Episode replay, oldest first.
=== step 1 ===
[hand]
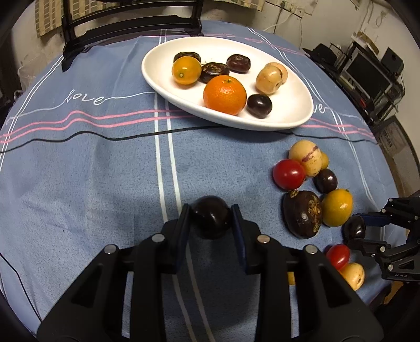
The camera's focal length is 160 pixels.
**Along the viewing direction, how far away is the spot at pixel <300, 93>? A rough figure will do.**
215 millimeters

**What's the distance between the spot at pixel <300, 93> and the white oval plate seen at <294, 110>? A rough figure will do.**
54 millimeters

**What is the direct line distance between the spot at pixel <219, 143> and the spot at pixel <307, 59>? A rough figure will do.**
509 millimeters

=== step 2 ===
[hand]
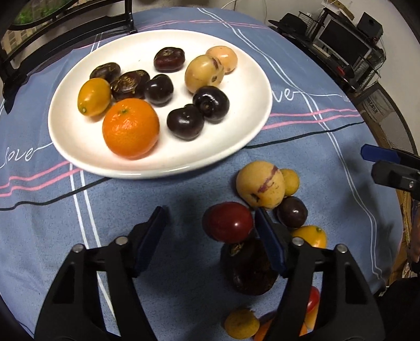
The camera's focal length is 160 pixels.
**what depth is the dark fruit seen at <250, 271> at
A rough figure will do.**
93 millimeters

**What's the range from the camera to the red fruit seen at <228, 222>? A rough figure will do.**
103 millimeters

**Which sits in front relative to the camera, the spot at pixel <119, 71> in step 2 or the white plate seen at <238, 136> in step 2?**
the white plate seen at <238, 136> in step 2

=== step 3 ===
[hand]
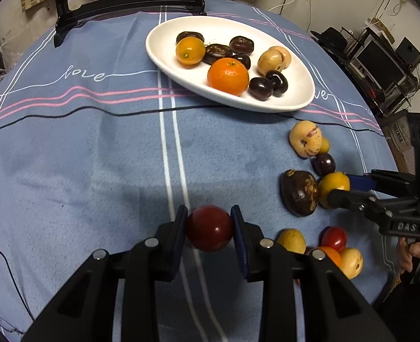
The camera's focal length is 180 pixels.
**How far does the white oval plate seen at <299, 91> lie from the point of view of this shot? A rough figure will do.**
216 millimeters

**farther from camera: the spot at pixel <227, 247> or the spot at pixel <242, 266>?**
the spot at pixel <227, 247>

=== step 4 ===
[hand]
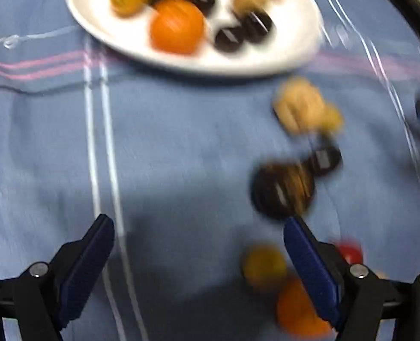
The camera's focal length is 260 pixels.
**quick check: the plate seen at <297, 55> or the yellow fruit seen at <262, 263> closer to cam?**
the yellow fruit

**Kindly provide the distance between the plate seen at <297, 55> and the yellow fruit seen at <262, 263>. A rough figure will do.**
157 millimeters

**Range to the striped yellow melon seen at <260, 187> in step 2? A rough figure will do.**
110 millimeters

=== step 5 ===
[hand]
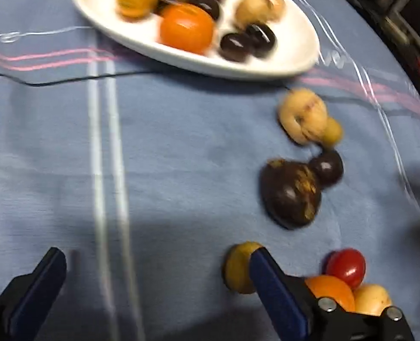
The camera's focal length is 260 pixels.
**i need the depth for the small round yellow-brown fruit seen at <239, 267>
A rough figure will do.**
132 millimeters

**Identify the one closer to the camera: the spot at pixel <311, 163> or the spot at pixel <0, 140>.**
the spot at pixel <0, 140>

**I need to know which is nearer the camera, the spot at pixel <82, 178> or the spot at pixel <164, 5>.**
the spot at pixel <82, 178>

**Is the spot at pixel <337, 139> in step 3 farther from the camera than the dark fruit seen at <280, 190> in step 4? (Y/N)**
Y

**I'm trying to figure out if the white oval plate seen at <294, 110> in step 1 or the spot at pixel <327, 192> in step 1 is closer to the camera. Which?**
the spot at pixel <327, 192> in step 1

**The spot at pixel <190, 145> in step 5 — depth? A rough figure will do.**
177 millimeters

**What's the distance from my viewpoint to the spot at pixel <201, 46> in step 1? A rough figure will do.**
245 millimeters

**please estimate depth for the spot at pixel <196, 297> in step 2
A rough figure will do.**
98 millimeters

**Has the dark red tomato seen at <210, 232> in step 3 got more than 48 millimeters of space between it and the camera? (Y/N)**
Y

